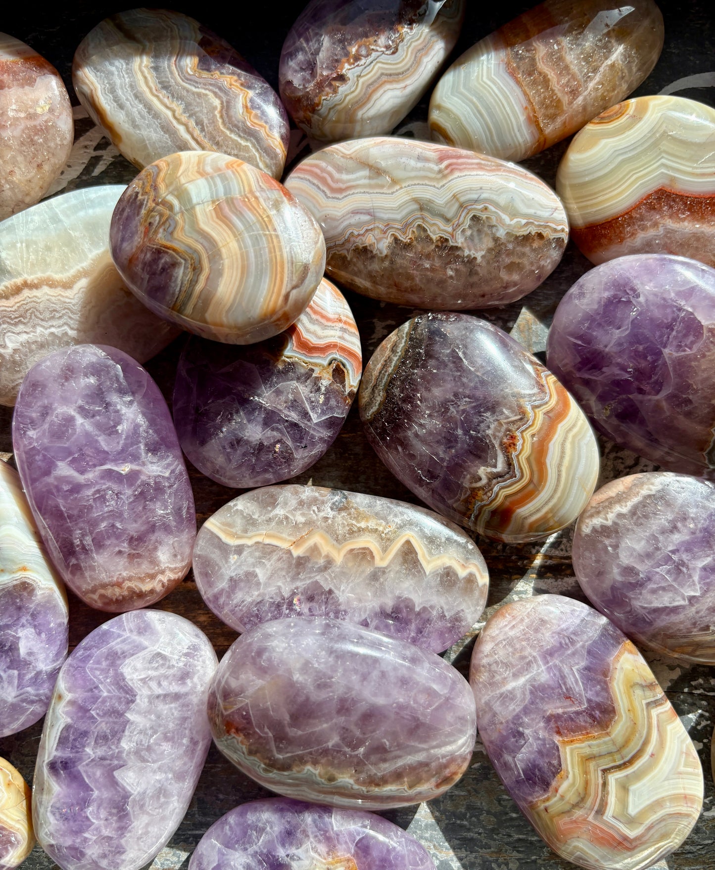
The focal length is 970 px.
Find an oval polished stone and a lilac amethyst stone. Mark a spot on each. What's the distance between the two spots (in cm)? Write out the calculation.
Oval polished stone: at (340, 563), depth ≈ 21.5 cm
Lilac amethyst stone: at (104, 475), depth ≈ 20.9 cm
Offset across the image ≈ 5.4 cm
Depth offset = 21.5 − 20.9 = 0.6 cm
Straight-line distance = √(offset across the image² + depth offset²) = √(5.4² + 0.6²) = 5.4 cm
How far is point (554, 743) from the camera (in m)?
0.209
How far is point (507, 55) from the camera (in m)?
0.226
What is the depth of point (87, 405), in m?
0.209
